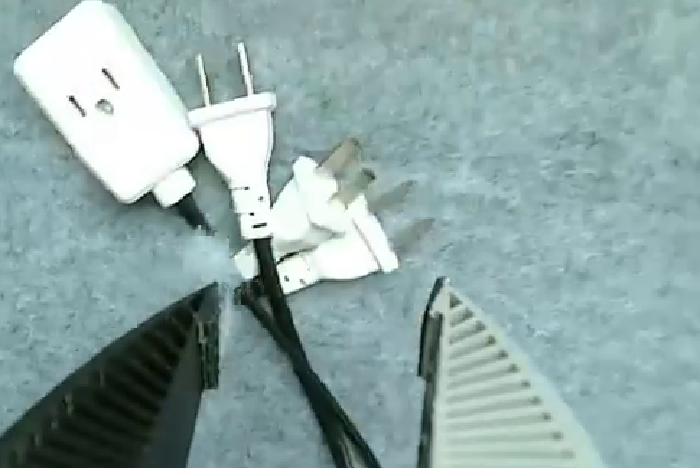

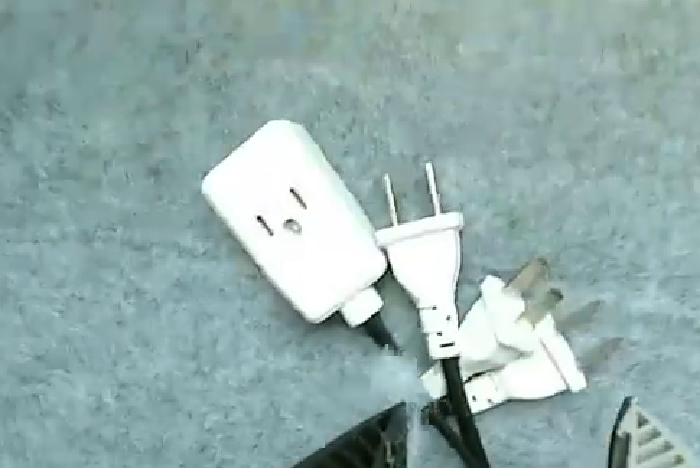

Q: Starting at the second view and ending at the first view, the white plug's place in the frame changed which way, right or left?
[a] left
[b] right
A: a
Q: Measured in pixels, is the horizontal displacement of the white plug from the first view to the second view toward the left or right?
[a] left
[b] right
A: b
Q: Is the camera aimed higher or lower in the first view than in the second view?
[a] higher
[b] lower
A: b
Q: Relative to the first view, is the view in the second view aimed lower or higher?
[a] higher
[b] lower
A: a
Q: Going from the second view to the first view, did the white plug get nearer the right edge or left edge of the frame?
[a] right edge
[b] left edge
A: b
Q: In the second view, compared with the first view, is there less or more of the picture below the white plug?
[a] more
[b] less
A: b
